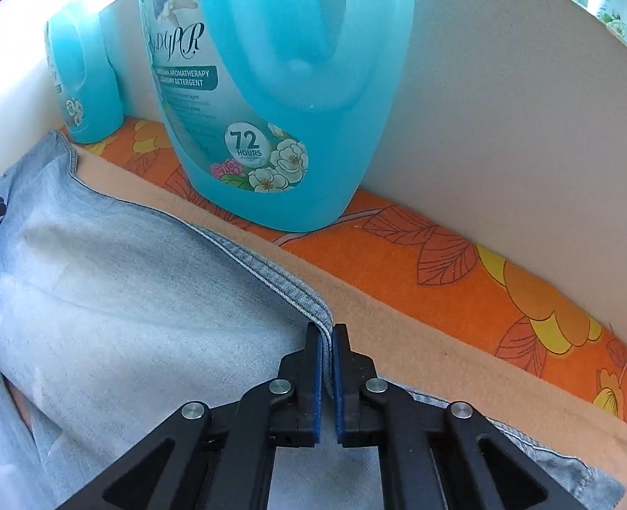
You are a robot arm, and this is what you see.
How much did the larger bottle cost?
The photo doesn't show its price.
distance the point seen at x=432, y=337 and the point at x=163, y=263
167mm
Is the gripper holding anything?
Yes, it has a stitched edge of the light blue denim between its jaws.
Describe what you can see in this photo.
A dark two-jawed gripper reaches in over a piece of light blue denim lying on a tan surface. Behind it, two turquoise plastic bottles stand on an orange fabric with a leaf and flower print. A pale, plain wall is in the background.
